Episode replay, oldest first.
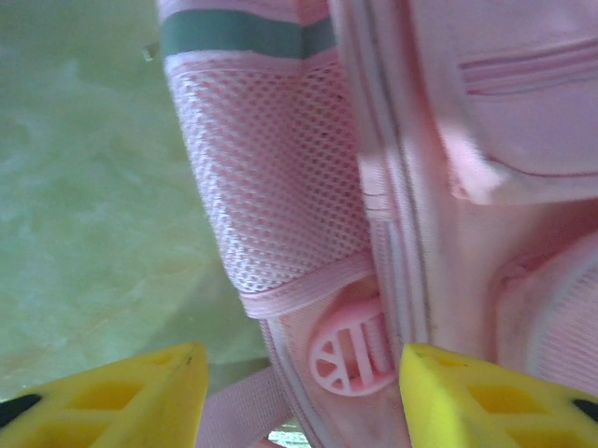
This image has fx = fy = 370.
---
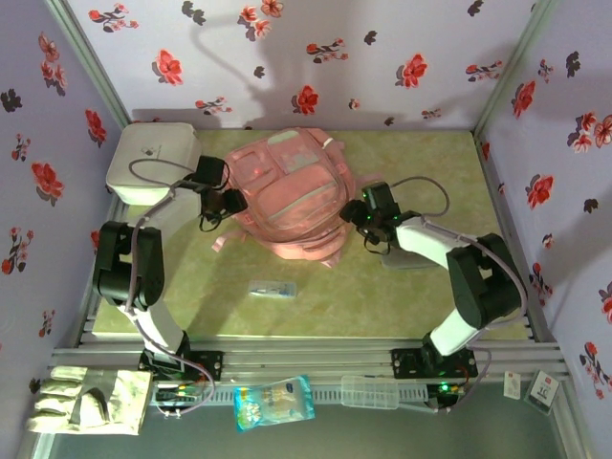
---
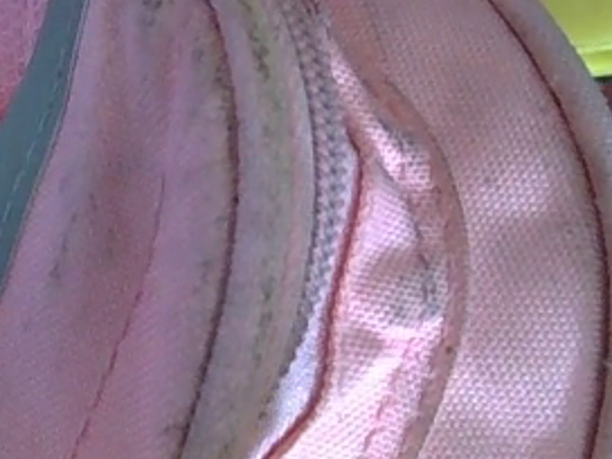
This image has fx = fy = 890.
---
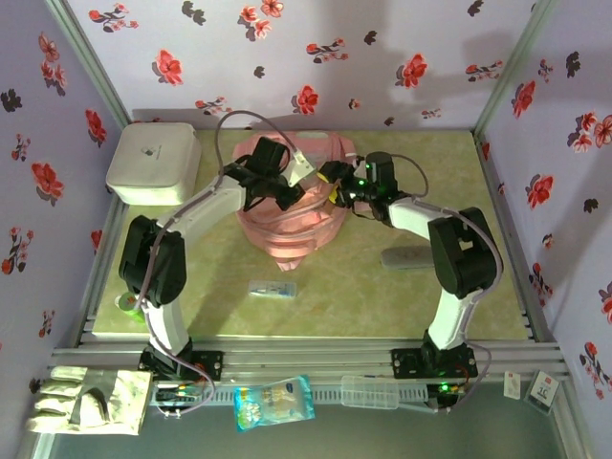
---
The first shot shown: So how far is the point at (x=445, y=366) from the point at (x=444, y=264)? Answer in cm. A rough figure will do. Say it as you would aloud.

Four centimetres.

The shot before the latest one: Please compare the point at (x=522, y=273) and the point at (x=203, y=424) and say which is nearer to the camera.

The point at (x=203, y=424).

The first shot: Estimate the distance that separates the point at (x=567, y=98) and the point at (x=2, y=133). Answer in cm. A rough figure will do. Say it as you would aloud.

Eighteen centimetres.

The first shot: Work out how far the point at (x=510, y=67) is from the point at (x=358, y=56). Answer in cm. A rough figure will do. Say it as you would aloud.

Four centimetres.

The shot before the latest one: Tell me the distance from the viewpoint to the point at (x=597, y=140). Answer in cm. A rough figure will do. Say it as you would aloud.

Eleven centimetres.

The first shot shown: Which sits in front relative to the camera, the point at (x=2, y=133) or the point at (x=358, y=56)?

The point at (x=358, y=56).

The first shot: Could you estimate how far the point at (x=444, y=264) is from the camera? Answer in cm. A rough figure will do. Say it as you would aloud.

Eleven centimetres.

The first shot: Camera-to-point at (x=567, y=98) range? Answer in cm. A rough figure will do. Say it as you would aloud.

Ten centimetres.

